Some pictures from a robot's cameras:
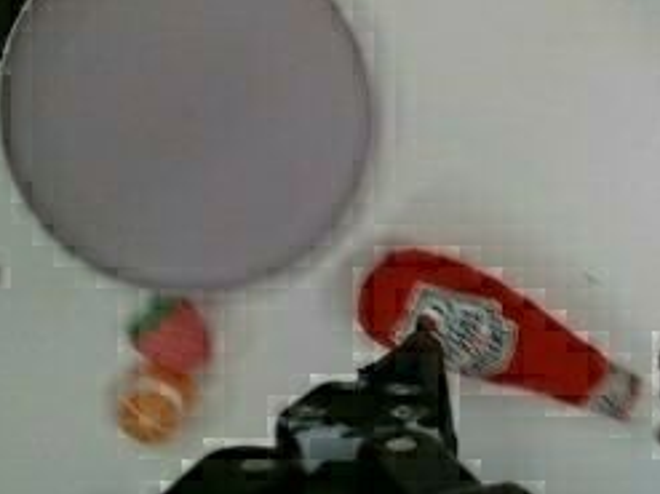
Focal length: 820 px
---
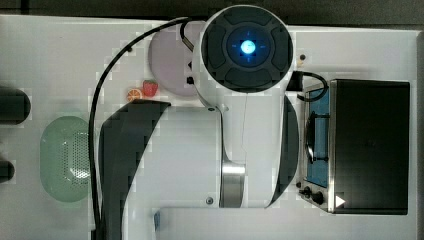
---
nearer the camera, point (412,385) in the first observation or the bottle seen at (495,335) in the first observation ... Point (412,385) in the first observation
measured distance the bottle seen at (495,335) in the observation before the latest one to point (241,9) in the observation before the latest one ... 25.5 cm
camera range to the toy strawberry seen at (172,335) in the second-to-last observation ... 54.4 cm
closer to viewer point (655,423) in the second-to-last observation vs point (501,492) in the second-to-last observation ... Point (501,492) in the second-to-last observation
